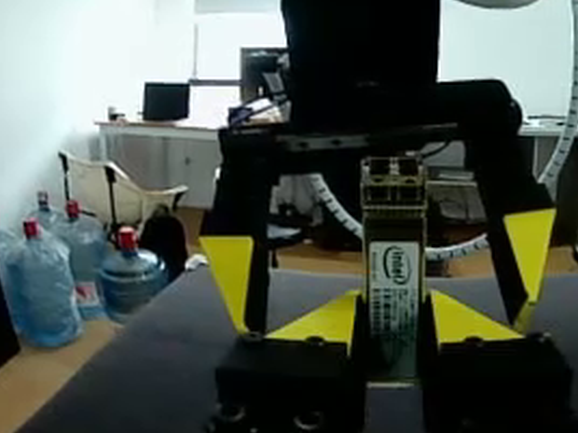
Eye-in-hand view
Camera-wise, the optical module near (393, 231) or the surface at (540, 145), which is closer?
optical module near (393, 231)

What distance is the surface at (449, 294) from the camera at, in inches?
20.9

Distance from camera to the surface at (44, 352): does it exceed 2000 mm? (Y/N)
N

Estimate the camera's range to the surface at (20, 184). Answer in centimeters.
204.0

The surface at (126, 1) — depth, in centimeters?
263.3

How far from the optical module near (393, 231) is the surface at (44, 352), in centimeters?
187.7

